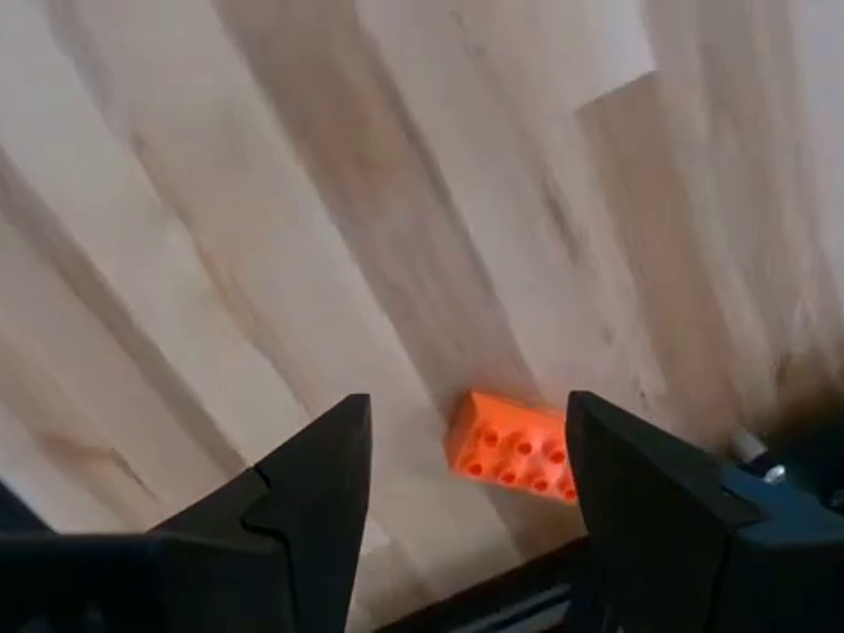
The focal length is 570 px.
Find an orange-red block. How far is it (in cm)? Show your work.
Location: (514, 447)
Endpoints: (506, 486), (527, 406)
Size in pixels = √((527 − 506)² + (486 − 406)²) = 83 px
True size ≈ 3.7 cm
Depth = focal length × true size / size in pixels = 570 × 3.7 / 83 = 25.4 cm
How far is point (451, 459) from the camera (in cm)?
25.7
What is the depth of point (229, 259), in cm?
22.0
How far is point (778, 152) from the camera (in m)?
0.23
